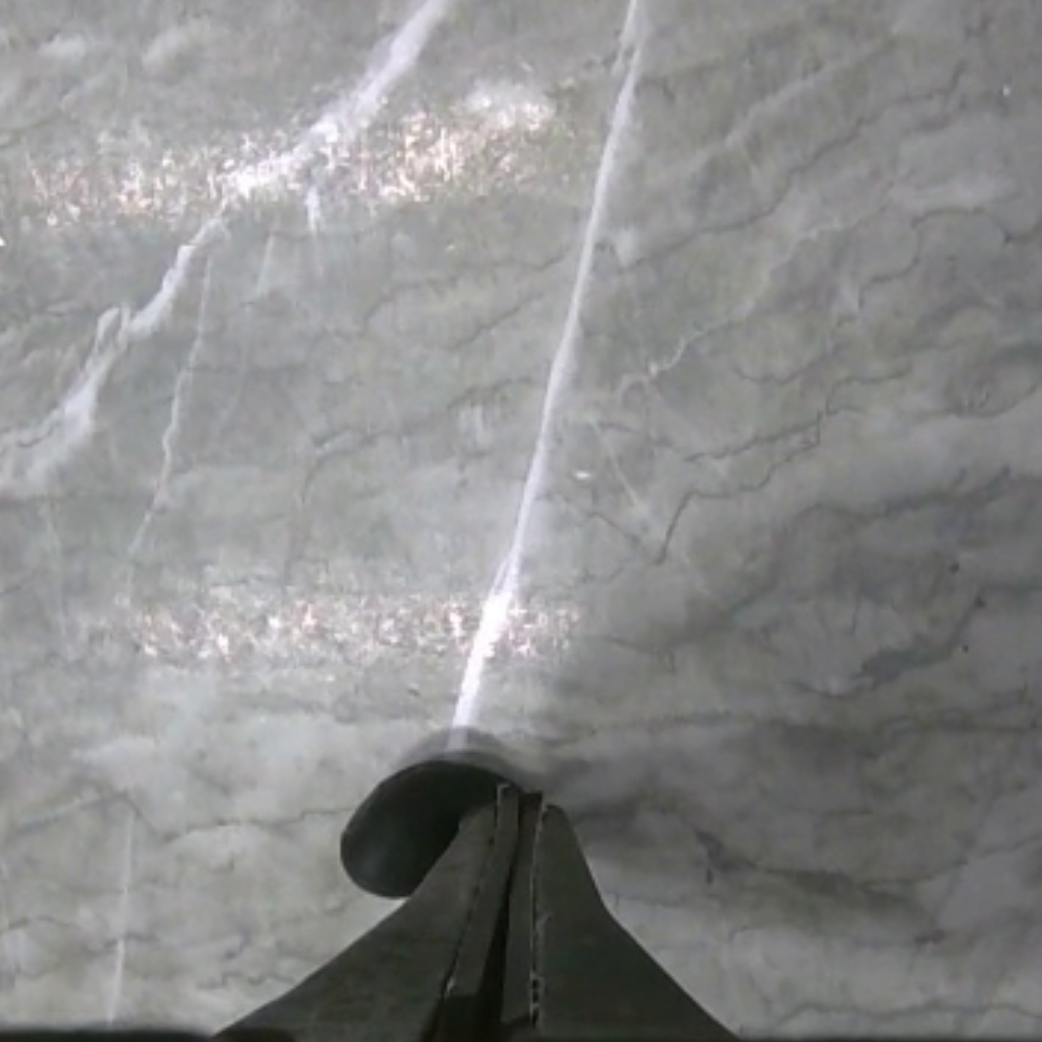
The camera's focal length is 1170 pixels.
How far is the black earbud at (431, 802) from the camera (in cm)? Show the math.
Actual size ≈ 2.3 cm
Edges: (353, 879), (481, 755)
Size in the image = √((481 - 353)² + (879 - 755)²) = 178 px
Distance = focal length × actual size / size in the image = 1170 × 2.3 / 178 = 15.1 cm
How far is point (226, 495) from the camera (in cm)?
14.7
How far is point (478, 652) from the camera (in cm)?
14.7
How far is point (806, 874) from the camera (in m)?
0.149
